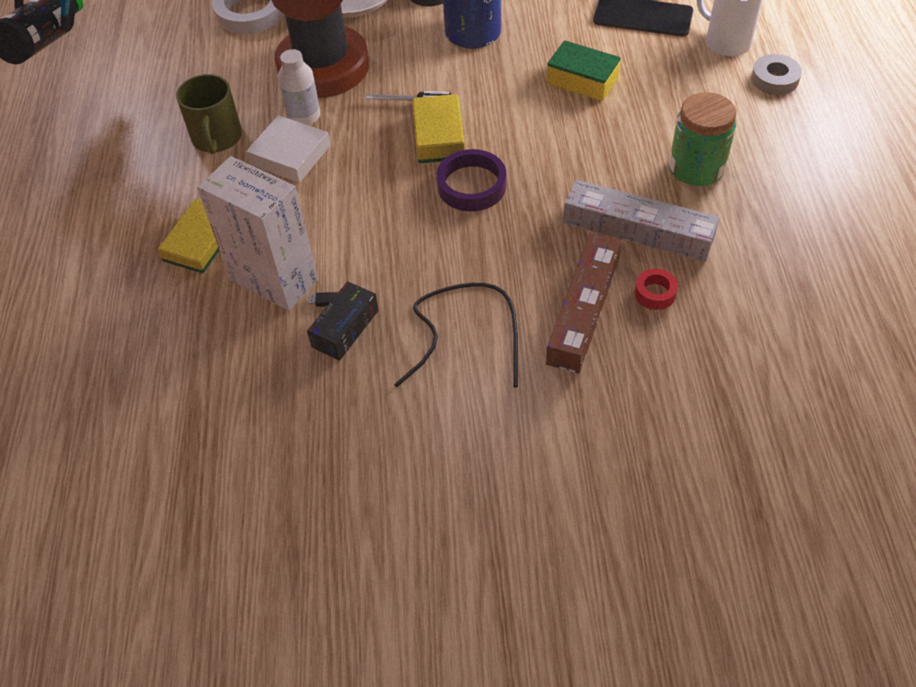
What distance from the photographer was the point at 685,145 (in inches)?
51.16

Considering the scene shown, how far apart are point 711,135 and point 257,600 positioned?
31.33 inches

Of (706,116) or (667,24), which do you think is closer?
(706,116)

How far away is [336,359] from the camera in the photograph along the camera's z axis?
1205 mm

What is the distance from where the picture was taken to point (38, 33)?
133.9cm

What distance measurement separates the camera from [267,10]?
157.9cm

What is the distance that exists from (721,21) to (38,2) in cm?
97.5

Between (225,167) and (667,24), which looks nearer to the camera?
(225,167)

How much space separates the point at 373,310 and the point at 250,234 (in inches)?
7.03

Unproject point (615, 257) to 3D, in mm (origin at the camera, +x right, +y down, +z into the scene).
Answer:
(197, -108, 1234)

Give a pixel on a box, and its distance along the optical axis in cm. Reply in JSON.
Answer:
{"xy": [640, 220], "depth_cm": 126.7}

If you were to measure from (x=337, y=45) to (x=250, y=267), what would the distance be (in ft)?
1.398

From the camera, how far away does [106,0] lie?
1652 mm

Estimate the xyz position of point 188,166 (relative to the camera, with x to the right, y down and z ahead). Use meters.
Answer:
(-0.385, -0.253, 1.413)

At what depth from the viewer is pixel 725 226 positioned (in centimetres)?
130.7

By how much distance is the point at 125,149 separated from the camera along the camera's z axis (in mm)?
1439

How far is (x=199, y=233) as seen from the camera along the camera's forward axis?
1.304m

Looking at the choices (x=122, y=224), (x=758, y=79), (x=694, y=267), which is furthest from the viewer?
(x=758, y=79)
